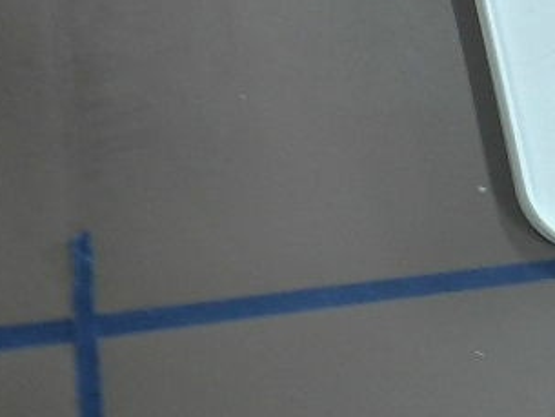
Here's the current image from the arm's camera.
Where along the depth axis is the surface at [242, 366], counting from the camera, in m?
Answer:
approx. 0.351m
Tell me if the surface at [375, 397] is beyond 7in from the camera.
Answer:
yes
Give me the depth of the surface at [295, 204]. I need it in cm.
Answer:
approx. 37.5cm
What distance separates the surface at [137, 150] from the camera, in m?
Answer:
approx. 0.365m
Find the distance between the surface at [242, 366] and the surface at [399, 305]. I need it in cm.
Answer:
approx. 7.6cm
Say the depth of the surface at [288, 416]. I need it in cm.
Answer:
approx. 35.0cm
